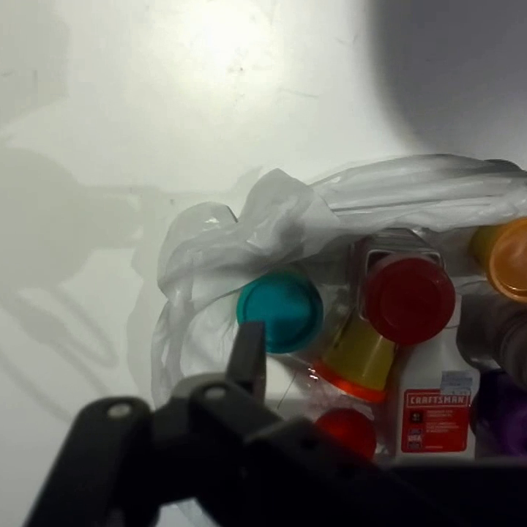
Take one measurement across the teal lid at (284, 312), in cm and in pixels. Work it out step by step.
Actual size ≈ 5.1 cm
Opposite edges: (252, 281), (313, 340)
Size in the image = √((313 - 252)² + (340 - 281)²) = 85 px
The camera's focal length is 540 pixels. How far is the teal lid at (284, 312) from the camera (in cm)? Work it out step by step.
Distance from the camera = focal length × actual size / size in the image = 540 × 5.1 / 85 = 32.4 cm
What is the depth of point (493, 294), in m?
0.364
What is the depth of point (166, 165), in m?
0.349
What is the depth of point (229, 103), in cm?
34.0
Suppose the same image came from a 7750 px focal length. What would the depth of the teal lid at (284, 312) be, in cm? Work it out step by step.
Distance from the camera = focal length × actual size / size in the image = 7750 × 5.1 / 85 = 465.0 cm
